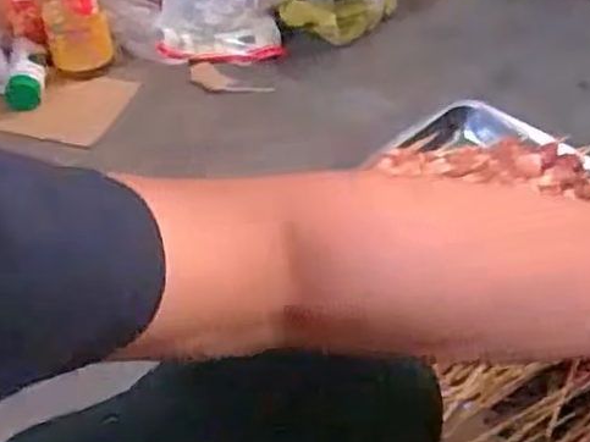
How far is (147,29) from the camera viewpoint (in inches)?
60.09

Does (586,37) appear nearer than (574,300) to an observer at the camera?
No

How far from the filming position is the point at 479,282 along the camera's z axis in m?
0.32

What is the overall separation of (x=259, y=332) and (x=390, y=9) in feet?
4.09

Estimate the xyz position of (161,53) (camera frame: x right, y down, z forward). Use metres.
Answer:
(-0.241, -0.304, 1.485)

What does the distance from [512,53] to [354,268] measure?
4.346 feet

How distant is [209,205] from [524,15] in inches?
56.37

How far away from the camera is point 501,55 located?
1.53 metres

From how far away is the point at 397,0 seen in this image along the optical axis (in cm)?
147.8

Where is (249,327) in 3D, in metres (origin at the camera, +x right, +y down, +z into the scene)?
(-0.018, 0.043, 0.317)

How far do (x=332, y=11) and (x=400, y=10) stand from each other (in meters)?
0.18

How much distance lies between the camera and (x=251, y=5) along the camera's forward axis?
145.4 centimetres

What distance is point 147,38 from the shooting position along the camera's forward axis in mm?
1515

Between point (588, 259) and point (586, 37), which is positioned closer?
point (588, 259)

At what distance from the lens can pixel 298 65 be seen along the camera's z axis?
1.51 m

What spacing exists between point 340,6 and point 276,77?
0.595 ft

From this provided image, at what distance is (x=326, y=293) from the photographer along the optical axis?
1.038 ft

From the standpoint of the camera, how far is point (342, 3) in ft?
4.67

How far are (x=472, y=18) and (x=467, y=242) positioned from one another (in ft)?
4.27

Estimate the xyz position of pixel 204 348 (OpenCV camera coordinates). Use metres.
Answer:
(-0.036, 0.051, 0.319)
